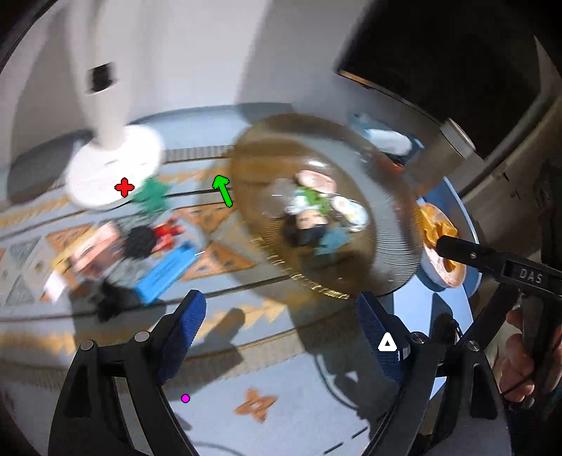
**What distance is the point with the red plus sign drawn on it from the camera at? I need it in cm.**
21.2 centimeters

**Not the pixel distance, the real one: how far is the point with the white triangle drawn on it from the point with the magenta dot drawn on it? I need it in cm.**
19.5 centimeters

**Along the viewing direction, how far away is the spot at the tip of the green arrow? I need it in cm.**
27.9 centimeters

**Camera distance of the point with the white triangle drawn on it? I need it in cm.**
7.1 centimeters

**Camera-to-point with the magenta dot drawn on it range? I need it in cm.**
15.1 centimeters

